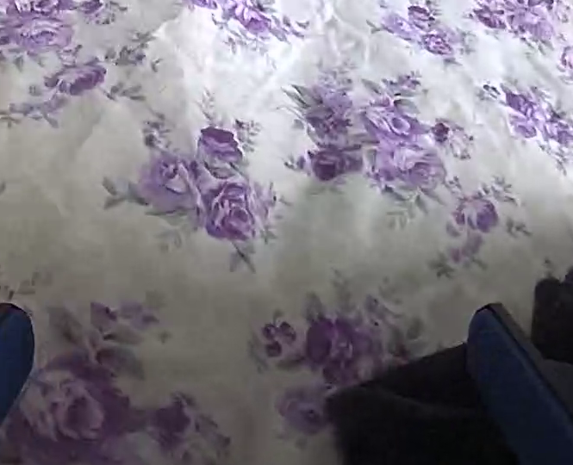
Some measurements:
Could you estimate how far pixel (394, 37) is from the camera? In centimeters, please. Close to 24.4 cm.
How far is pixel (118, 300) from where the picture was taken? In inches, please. 5.2 in, roughly.
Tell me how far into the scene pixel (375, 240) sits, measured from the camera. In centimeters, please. Approximately 17.9 cm.
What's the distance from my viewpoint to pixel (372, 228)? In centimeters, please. Close to 18.1 cm.
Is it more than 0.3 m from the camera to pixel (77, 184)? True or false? false
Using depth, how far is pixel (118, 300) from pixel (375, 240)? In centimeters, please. approx 8.8 cm
